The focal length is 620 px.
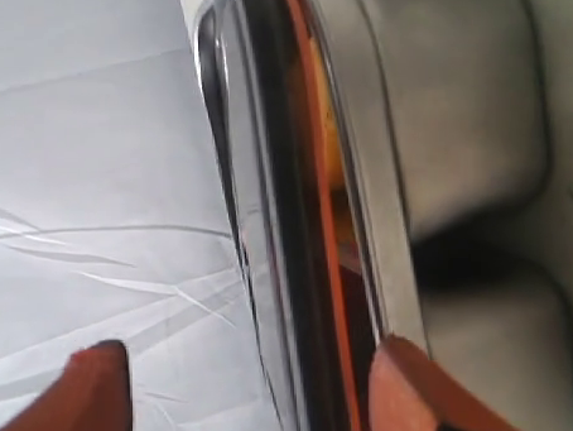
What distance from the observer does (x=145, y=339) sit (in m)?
0.695

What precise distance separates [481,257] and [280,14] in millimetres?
104

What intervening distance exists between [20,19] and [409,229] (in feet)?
1.912

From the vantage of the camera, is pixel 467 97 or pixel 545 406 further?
pixel 545 406

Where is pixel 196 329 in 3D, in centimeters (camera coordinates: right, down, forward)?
(-10.4, 13.1, 71.1)

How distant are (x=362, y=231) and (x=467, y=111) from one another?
0.133 feet

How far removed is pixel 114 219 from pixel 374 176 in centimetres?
56.5

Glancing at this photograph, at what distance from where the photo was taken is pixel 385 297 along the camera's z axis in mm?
145

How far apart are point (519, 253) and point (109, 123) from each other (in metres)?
0.534

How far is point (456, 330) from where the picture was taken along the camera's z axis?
0.528 feet

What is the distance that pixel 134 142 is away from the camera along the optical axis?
66.2cm

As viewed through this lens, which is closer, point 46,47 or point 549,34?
point 549,34

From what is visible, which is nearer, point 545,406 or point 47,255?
point 545,406

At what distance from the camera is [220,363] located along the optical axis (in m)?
0.724

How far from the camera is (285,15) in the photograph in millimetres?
138

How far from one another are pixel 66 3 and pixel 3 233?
0.245 metres

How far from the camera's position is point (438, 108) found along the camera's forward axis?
0.492 feet

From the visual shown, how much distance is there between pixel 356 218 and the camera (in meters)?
0.142

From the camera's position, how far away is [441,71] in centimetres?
15.0

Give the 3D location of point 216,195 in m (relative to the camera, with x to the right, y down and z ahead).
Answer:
(-0.079, -0.023, 0.696)

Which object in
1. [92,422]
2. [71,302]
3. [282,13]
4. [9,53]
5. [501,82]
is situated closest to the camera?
[92,422]

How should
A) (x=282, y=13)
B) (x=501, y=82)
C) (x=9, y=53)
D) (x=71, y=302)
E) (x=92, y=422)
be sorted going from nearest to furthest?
(x=92, y=422), (x=282, y=13), (x=501, y=82), (x=9, y=53), (x=71, y=302)

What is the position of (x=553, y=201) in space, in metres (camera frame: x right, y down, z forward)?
(0.073, -0.004, 0.178)
